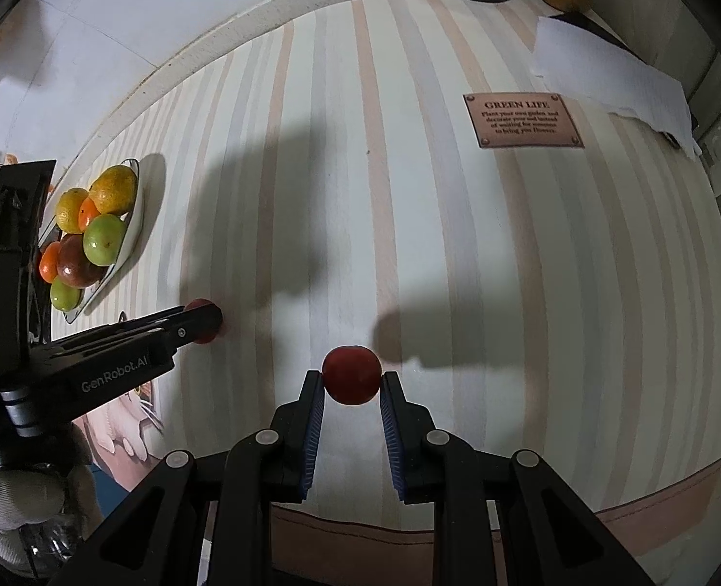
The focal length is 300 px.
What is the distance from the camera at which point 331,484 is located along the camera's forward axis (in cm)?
15.9

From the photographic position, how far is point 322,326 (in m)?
0.17

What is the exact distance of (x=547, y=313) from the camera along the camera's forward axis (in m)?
0.14

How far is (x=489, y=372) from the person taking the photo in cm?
14.2

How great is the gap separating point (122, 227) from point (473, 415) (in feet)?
1.02

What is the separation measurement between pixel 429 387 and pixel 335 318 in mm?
66

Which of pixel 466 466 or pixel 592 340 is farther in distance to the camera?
pixel 592 340

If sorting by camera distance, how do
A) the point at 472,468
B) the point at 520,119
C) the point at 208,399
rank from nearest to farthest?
the point at 472,468
the point at 520,119
the point at 208,399

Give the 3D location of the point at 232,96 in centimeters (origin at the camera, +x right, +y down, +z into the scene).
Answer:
(-12.7, -20.1, 23.6)

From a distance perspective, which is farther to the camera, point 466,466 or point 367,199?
point 367,199

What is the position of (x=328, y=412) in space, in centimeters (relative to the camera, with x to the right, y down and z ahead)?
(-1.9, 7.0, 16.6)

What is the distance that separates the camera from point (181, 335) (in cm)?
12.4

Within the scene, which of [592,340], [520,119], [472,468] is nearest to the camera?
[472,468]

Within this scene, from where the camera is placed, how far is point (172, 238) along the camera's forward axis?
0.760ft

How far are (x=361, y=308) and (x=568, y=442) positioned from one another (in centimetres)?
14.4

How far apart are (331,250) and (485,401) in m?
0.12

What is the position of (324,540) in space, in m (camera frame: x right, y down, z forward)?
(-0.023, 0.171, 0.154)

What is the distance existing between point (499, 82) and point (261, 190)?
192 mm

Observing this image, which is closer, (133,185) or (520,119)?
(520,119)

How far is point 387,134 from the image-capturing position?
0.18m

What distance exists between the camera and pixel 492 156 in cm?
15.4

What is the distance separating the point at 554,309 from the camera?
135 millimetres
